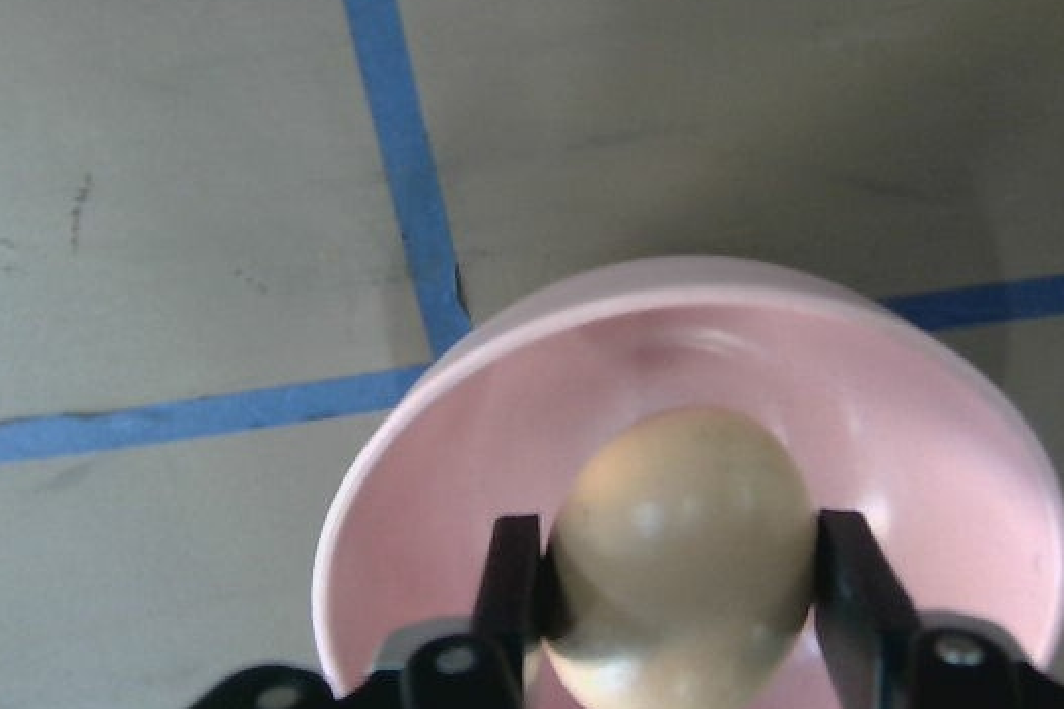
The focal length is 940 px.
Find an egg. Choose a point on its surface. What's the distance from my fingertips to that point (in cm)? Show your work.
Where the fingertips would meet: pixel (677, 570), depth ≈ 16.0 cm
Egg: pixel (683, 539), depth ≈ 14.1 cm
Forward = object depth − fingertip depth = 14.1 − 16.0 = -1.9 cm
Right of the fingertips ≈ -0.1 cm
Down from the fingertips ≈ -1.2 cm
Total distance = √(forward² + right² + down²) = √((-1.9)² + (-0.1)² + (-1.2)²) = 2.2 cm
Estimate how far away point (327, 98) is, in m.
0.185
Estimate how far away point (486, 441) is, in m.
0.194
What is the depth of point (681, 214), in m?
0.196
